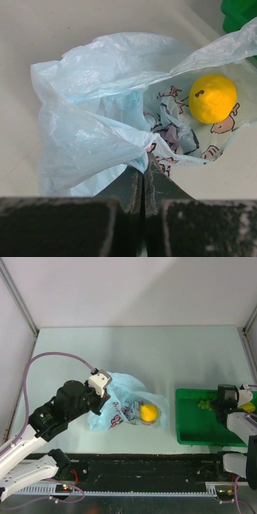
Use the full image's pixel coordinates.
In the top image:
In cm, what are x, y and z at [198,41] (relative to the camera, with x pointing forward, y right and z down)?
(41.6, 12.9, -16.0)

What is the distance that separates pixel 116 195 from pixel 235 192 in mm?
321

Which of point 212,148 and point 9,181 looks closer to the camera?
point 212,148

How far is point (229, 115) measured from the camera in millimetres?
349

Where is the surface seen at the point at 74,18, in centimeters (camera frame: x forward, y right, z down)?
(46.2, -10.6, -21.7)

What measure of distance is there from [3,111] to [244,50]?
1.308 ft

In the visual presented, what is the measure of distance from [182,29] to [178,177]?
0.273 meters

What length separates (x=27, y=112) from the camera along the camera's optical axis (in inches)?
16.59

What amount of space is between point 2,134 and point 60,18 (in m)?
0.249

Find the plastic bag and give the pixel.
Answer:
(90, 107)

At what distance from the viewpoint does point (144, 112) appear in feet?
1.176

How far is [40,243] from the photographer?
0.032 metres

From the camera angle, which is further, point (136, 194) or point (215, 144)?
point (215, 144)

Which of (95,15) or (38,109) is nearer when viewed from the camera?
(38,109)

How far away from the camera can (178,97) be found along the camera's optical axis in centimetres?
37.0

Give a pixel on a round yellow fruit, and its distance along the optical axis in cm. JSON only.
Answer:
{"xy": [212, 98], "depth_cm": 31.2}

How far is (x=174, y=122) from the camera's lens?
338 millimetres

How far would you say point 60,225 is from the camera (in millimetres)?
33

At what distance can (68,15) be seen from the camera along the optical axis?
0.466 m
